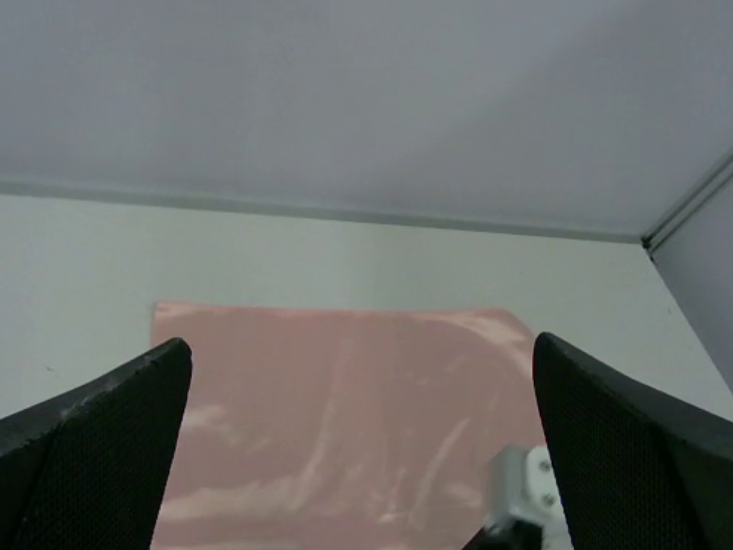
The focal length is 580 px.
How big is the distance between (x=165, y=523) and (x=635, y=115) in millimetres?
764

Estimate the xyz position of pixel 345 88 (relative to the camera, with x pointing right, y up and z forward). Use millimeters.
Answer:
(-24, 218, 676)

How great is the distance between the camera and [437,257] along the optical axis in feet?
2.713

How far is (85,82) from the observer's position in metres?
0.605

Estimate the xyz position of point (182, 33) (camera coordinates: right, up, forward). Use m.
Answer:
(-0.187, 0.246, 0.584)

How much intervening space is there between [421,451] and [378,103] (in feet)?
1.330

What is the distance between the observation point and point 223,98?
0.655 meters

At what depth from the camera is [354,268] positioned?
2.506 feet

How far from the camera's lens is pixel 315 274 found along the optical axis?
2.420 ft

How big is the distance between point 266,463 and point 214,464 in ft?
0.164

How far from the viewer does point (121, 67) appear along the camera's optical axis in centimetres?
59.9

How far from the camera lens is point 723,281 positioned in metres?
0.940

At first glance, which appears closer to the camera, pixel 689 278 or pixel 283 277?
pixel 283 277

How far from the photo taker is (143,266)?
66.4 centimetres

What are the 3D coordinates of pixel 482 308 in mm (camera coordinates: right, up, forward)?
(157, -45, 796)

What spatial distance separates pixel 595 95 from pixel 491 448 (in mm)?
471

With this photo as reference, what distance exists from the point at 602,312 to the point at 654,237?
0.881 ft

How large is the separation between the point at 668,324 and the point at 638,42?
0.434 meters

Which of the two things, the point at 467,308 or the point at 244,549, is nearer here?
the point at 244,549

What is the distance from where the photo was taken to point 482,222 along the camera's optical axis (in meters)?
0.913

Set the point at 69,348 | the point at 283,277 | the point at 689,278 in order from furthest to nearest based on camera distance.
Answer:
the point at 689,278, the point at 283,277, the point at 69,348

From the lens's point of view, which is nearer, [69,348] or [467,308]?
[69,348]

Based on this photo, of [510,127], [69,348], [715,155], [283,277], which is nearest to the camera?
[69,348]
